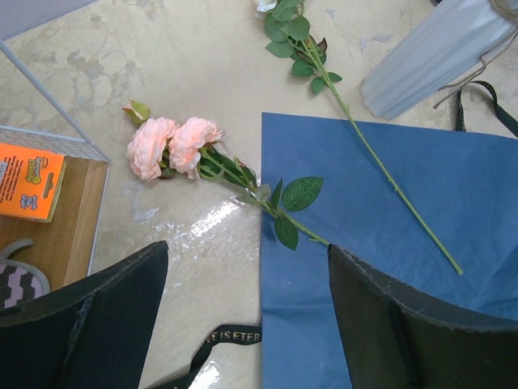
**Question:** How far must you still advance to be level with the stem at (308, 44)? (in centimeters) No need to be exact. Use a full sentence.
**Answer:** Counting only the direction the gripper points, the stem at (308, 44) is ahead of the jaw tips by 40 centimeters.

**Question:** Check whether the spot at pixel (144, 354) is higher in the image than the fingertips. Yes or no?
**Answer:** No.

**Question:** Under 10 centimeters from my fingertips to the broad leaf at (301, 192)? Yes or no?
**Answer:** no

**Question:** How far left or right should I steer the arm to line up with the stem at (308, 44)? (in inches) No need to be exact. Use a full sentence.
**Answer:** The left-right offset of the stem at (308, 44) with respect to the end effector is 3 inches right.

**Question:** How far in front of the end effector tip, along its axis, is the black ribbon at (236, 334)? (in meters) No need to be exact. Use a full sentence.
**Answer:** Only counting the approach direction, the black ribbon at (236, 334) is forward of the fingertip plane by 0.05 meters.

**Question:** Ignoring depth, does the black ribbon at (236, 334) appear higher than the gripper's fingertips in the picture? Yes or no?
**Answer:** No.

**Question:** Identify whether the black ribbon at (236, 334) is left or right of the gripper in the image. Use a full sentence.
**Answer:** Aligning the TCP with the black ribbon at (236, 334) requires a shift to the left.

